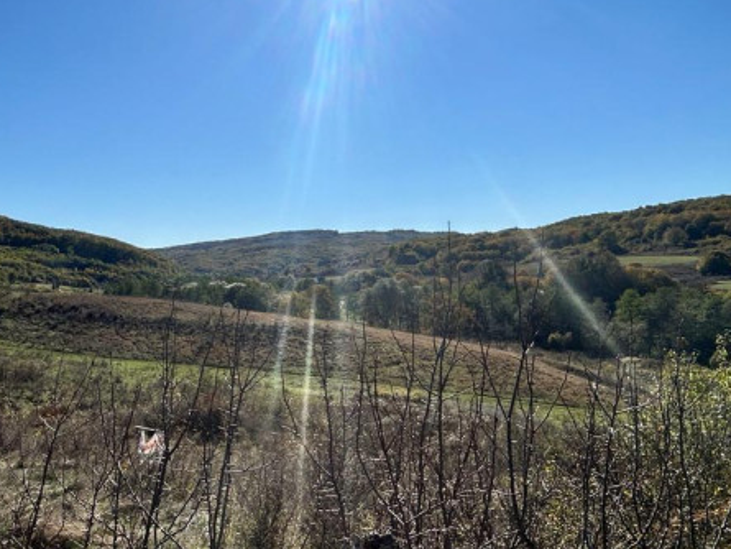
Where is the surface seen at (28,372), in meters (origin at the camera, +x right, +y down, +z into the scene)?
(-9.49, 2.70, 16.53)

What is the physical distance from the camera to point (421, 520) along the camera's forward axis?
3.09 m

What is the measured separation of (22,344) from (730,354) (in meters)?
21.4

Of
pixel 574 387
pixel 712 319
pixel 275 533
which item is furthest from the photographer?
pixel 712 319

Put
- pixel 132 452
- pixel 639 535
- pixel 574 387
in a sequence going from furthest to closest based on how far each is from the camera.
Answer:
pixel 574 387
pixel 132 452
pixel 639 535

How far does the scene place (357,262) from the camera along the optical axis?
17012 mm

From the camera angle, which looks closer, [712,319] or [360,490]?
[360,490]

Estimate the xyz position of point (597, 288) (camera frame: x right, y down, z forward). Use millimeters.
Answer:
(6968, 349, 20837)

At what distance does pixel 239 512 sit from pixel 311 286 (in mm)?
6268

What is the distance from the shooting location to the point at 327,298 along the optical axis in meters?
14.7

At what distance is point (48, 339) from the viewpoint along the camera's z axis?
23053mm

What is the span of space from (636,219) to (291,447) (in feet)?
140

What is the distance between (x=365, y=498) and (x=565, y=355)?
242 cm

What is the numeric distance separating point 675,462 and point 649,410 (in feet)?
3.04

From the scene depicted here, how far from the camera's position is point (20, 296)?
2773 centimetres

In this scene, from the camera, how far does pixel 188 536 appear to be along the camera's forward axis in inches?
288

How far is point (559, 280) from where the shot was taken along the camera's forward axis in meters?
4.63

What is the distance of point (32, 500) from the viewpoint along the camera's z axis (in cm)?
791

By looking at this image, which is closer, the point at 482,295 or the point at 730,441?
the point at 730,441

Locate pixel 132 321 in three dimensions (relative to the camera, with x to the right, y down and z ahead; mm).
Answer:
(-10055, 1935, 25482)

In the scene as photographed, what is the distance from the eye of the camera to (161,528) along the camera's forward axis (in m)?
3.06

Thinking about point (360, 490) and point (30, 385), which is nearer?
point (360, 490)

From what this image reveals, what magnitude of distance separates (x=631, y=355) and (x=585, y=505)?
1682 mm
